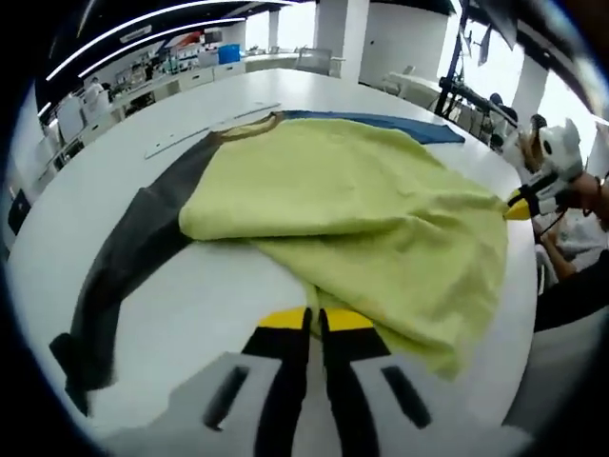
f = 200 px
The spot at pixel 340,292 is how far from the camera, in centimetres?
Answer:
12.6 cm
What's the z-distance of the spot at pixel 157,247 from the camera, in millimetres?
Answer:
135 mm
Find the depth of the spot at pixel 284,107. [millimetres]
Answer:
364 mm
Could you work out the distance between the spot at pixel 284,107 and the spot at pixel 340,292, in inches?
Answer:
15.1 in
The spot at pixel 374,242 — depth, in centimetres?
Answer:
15.5 cm
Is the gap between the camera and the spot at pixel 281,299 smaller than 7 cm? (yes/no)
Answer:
no
